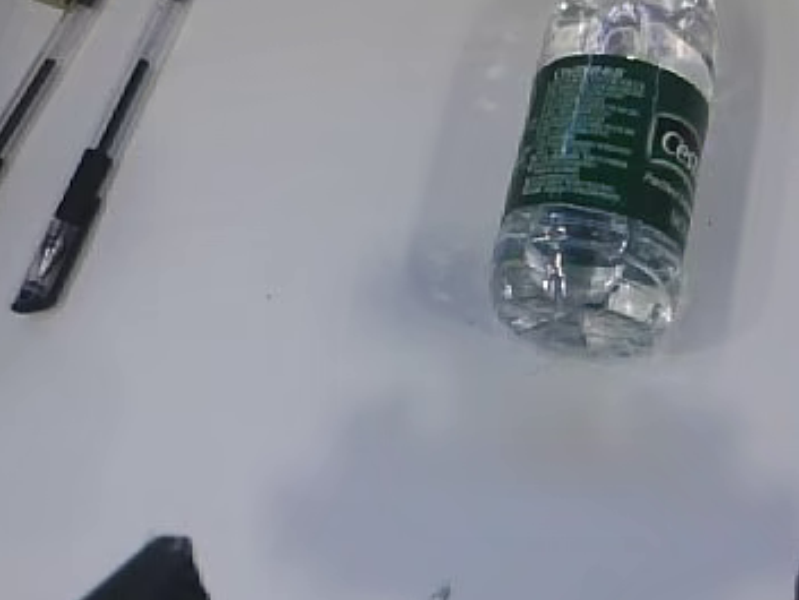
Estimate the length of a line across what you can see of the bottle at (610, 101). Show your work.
True span ~ 5.6 cm
Edge pixels: (535, 90), (707, 117)
Apparent span = sqrt((707 - 535)**2 + (117 - 90)**2) = 174 px
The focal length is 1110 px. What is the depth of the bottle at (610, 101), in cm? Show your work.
Distance from the camera = focal length * true span / apparent span = 1110 * 5.6 / 174 = 35.7 cm
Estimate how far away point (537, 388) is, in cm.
37.9
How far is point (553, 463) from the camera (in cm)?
36.9
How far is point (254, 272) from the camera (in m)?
0.41
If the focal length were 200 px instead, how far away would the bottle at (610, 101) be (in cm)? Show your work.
Distance from the camera = focal length * true span / apparent span = 200 * 5.6 / 174 = 6.4 cm
